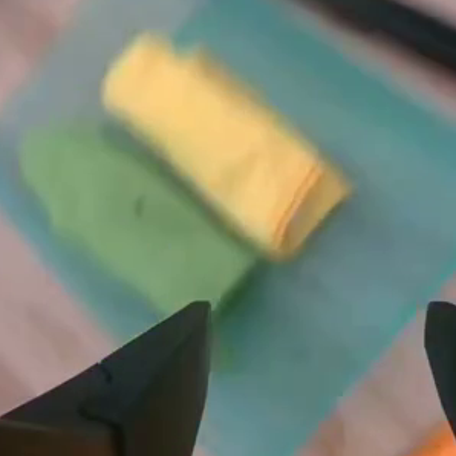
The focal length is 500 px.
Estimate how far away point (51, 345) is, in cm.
34.8
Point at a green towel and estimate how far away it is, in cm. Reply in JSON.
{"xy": [121, 210], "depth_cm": 28.3}
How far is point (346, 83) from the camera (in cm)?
30.4
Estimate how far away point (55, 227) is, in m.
0.300
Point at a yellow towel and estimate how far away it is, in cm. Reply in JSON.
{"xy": [236, 152], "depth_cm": 26.6}
